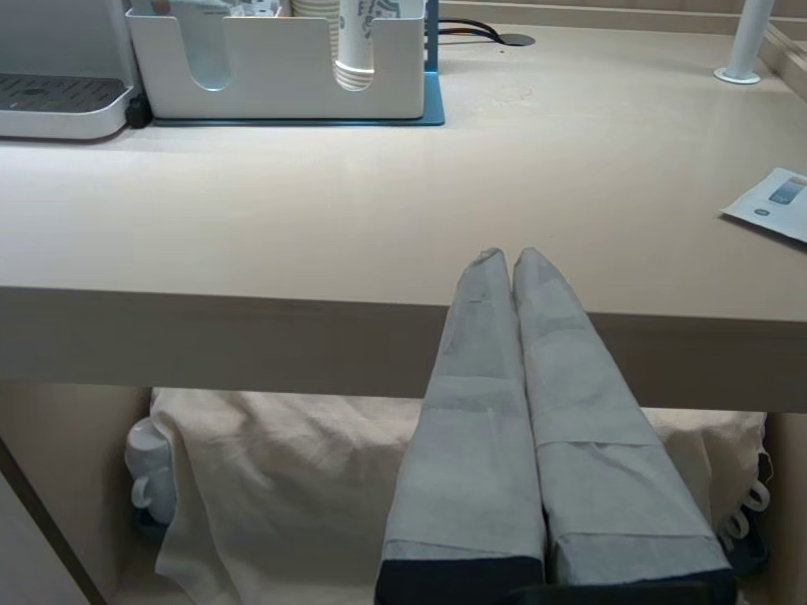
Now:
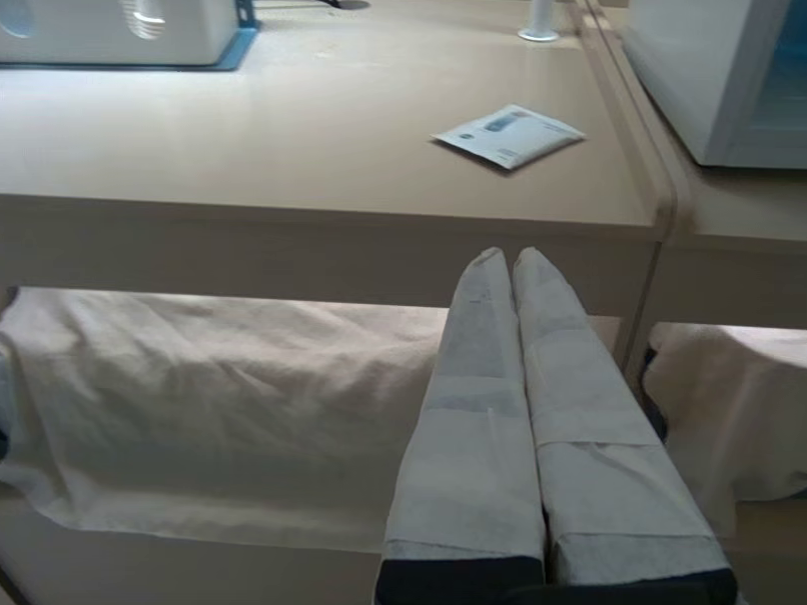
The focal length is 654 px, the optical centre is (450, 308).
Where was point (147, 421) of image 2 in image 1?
[322, 507]
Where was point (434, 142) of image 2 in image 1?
[727, 220]
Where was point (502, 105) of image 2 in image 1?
[767, 168]
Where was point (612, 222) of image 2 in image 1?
out of view
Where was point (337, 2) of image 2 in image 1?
[499, 37]
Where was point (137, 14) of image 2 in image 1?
[341, 64]
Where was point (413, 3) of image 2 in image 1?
[578, 37]
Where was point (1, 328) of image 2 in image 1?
[161, 407]
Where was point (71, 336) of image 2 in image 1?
[238, 415]
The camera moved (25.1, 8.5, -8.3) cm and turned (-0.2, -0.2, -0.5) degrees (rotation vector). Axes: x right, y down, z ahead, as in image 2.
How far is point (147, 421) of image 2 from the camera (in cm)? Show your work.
Same point in image 1: (322, 507)
Lens distortion: small
With the camera's turn undone = (322, 507) rotated by (0.2, 0.2, 0.5) degrees = (323, 503)
Shift in x = 323 - 147 = 176 px
Pixels from centre = 323 - 450 = -127 px
Depth = (focal length · move right - pixels from centre · move ahead) / shift = (654 · 25.1 - (-127) · (-8.3)) / 176 = (16415.4 - 1054.1) / 176 = 15361.3 / 176 = 87.3 cm
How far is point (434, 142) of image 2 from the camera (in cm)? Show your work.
Same point in image 1: (727, 220)
Lens distortion: small
With the camera's turn undone = (727, 220) rotated by (0.2, 0.2, 0.5) degrees = (731, 220)
Shift in x = 731 - 434 = 297 px
Pixels from centre = 731 - 450 = 281 px
Depth = (focal length · move right - pixels from centre · move ahead) / shift = (654 · 25.1 - 281 · (-8.3)) / 297 = (16415.4 - (-2332.3)) / 297 = 18747.7 / 297 = 63.1 cm
